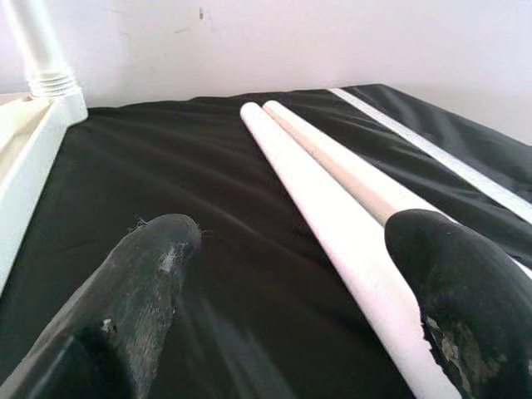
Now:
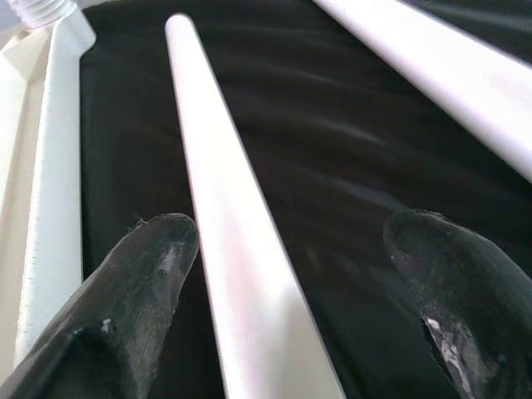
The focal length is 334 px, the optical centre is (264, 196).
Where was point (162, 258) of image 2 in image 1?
on the gripper
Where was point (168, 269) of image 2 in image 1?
on the gripper
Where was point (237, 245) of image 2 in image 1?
hidden
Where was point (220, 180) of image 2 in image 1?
hidden
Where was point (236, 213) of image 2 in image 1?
hidden
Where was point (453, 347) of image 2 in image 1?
on the gripper
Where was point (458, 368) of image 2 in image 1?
on the gripper
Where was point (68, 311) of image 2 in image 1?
on the gripper
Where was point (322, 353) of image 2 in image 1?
out of view
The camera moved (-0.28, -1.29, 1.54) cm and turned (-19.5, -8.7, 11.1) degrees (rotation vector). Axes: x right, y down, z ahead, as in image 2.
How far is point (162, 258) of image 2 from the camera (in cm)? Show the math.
In image 1: it moves with the camera, so can't triangulate
Estimated depth: about 7.5 cm
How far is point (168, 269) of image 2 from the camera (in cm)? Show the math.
In image 1: it moves with the camera, so can't triangulate
Estimated depth: about 7.6 cm
